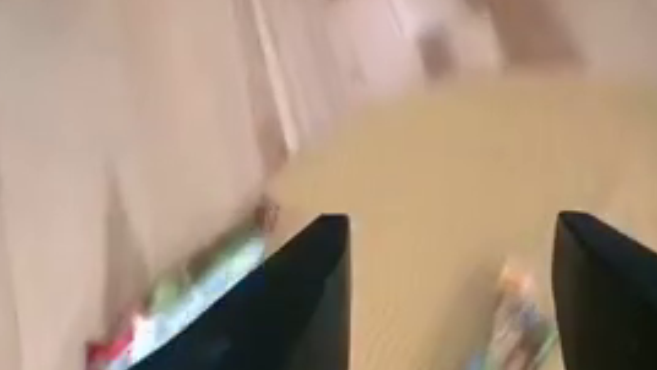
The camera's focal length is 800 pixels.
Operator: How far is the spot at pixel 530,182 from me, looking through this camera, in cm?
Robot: I'd estimate 42 cm.
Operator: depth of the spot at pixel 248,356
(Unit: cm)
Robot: 7 cm from the camera.
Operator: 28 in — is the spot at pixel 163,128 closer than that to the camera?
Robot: yes
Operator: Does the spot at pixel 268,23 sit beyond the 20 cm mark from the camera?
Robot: yes
